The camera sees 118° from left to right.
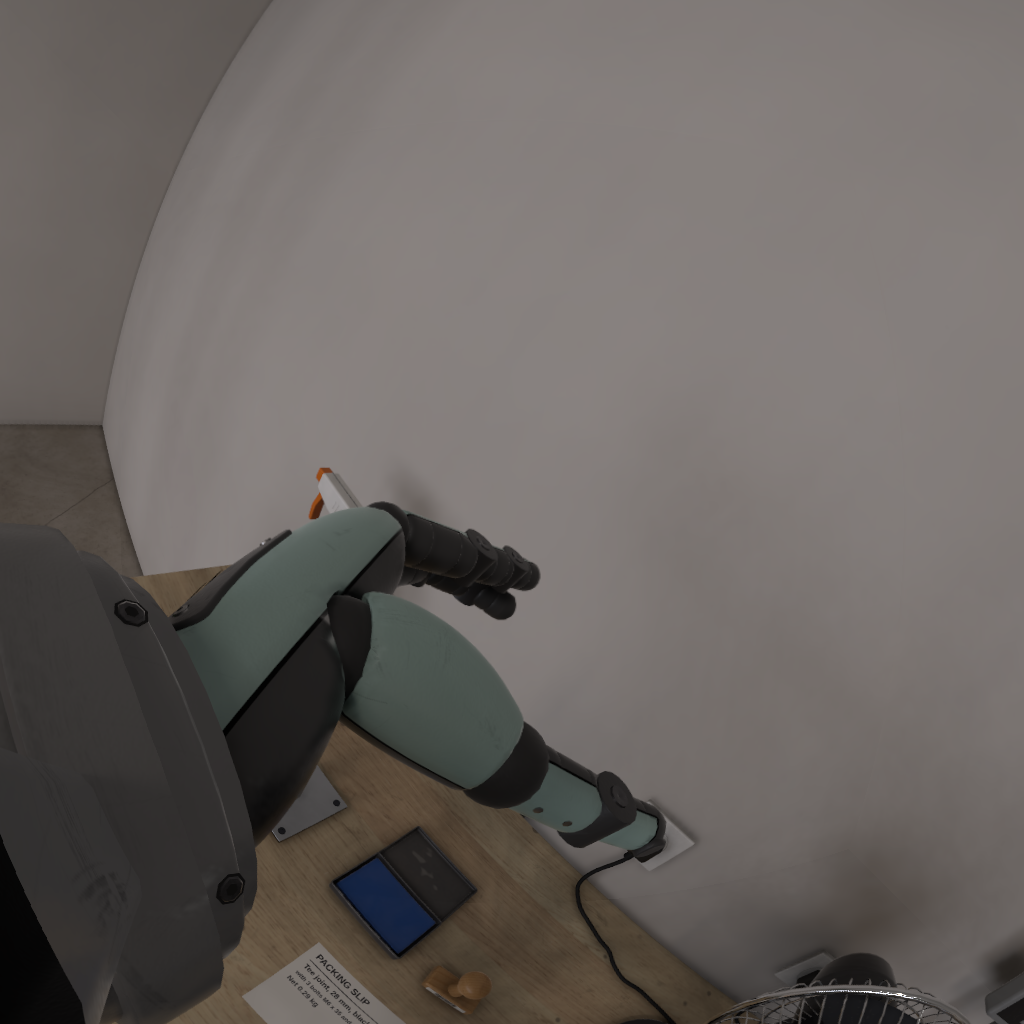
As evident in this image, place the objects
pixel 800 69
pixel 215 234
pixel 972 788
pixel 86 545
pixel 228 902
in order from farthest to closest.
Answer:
pixel 86 545
pixel 215 234
pixel 800 69
pixel 972 788
pixel 228 902

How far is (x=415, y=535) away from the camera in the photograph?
12.5 centimetres

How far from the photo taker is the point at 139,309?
5.100 ft

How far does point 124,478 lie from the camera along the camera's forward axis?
163.5 centimetres

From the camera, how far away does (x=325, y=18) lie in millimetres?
859

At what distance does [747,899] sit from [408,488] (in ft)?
2.365

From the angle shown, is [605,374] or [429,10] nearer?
[605,374]

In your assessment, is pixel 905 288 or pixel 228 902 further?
pixel 905 288

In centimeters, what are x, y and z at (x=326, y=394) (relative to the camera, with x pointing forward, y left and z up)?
(79.0, 31.4, 19.9)

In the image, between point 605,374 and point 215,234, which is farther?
point 215,234

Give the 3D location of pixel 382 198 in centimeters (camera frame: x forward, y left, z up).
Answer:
(70.7, 21.8, 52.8)

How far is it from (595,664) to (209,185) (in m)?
1.765

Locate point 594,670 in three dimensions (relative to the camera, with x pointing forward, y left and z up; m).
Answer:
(0.548, -0.095, -0.182)

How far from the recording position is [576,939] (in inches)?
18.30

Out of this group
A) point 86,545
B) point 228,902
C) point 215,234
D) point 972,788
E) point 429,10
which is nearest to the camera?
point 228,902

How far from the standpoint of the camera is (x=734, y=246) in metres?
0.431

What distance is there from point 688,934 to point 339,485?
754mm

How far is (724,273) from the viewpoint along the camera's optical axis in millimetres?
441

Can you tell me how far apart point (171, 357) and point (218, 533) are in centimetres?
67.8

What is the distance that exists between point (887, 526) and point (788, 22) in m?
0.628

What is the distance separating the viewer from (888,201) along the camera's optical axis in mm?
332

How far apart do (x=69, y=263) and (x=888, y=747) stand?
2.807 metres

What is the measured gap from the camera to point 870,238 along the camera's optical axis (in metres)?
0.351
